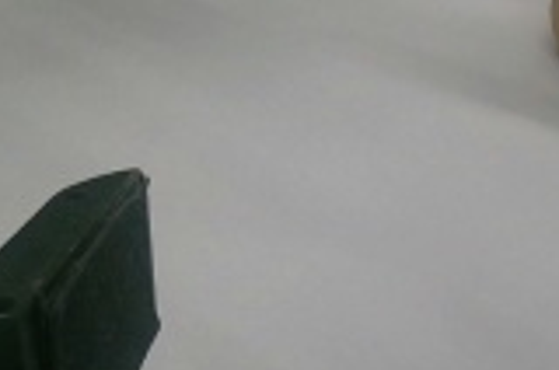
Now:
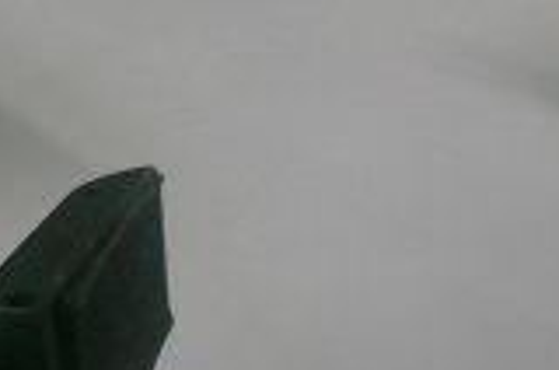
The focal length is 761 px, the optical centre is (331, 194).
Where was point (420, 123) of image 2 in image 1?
[352, 116]
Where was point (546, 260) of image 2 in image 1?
[466, 244]
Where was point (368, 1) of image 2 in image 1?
[312, 5]
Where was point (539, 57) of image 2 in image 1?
[475, 60]
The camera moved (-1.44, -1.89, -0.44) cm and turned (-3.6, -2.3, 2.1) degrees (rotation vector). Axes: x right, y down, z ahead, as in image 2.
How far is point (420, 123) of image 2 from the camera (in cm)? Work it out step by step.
In image 1: (352, 116)
Lens distortion: small
Corrected for the turn = (352, 116) rotated by (3.6, 2.3, -2.1) degrees = (379, 66)
Shift in y = 66 - 123 = -57 px
Pixels from centre = 66 - 194 = -128 px
Depth = (focal length · move down - pixels from centre · move ahead) / shift = (761 · (-1.89) - (-128) · (-0.44)) / (-57) = (-1438.29 - 56.32) / (-57) = -1494.61 / (-57) = 26.2 cm
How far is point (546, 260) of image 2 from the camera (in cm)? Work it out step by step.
In image 1: (466, 244)
Lens distortion: small
Corrected for the turn = (466, 244) rotated by (3.6, 2.3, -2.1) degrees = (498, 191)
Shift in y = 191 - 260 = -69 px
Pixels from centre = 191 - 194 = -3 px
Depth = (focal length · move down - pixels from centre · move ahead) / shift = (761 · (-1.89) - (-3) · (-0.44)) / (-69) = (-1438.29 - 1.32) / (-69) = -1439.61 / (-69) = 20.9 cm
